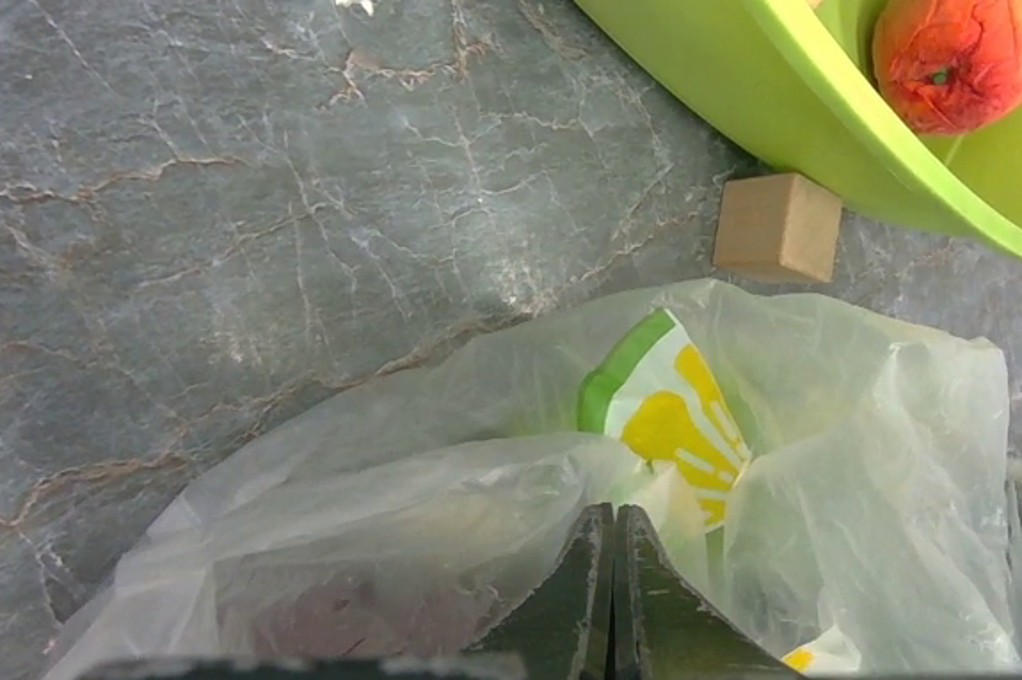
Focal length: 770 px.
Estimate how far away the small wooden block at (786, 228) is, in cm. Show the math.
True size ≈ 4.1 cm
Edge pixels: (718, 217), (837, 237)
Apparent size = √((837 - 718)² + (237 - 217)²) = 121 px
Distance = focal length · true size / apparent size = 770 · 4.1 / 121 = 26.1 cm
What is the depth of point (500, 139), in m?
0.206
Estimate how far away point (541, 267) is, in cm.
22.0
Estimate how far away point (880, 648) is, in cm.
16.5
